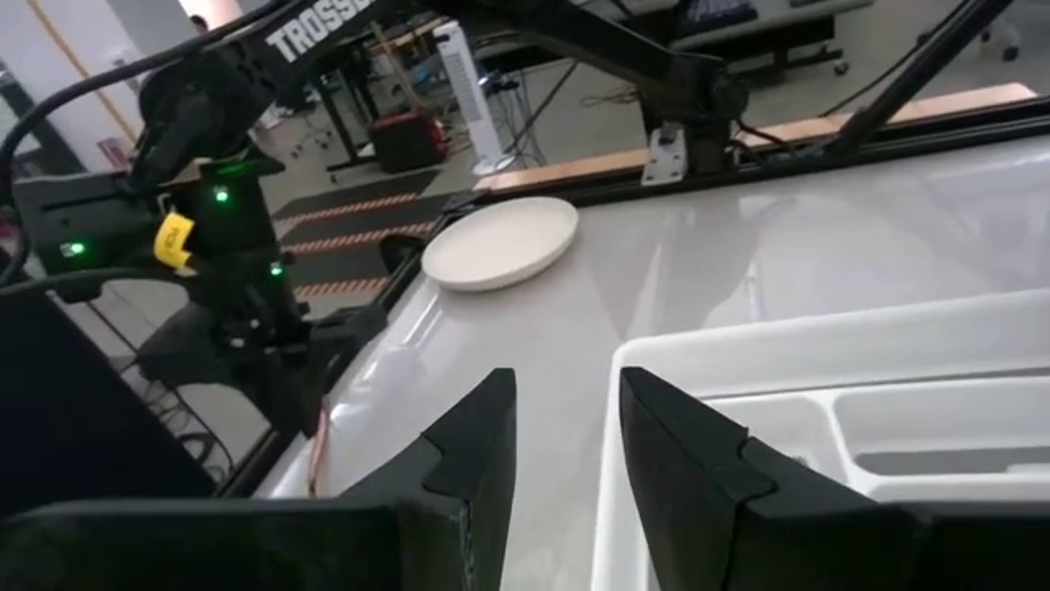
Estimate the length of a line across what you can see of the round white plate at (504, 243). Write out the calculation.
Real size: about 19.6 cm
Edge pixels: (423, 270), (577, 219)
Apparent size = sqrt((577 - 423)^2 + (270 - 219)^2) = 162 px
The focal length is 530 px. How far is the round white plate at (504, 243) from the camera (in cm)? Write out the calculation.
Distance = focal length * real size / apparent size = 530 * 19.6 / 162 = 64.1 cm
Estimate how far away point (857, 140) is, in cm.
58.7
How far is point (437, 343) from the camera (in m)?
0.558
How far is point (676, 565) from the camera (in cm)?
8.2
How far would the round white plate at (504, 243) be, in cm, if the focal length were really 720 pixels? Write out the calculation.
Distance = focal length * real size / apparent size = 720 * 19.6 / 162 = 87.1 cm
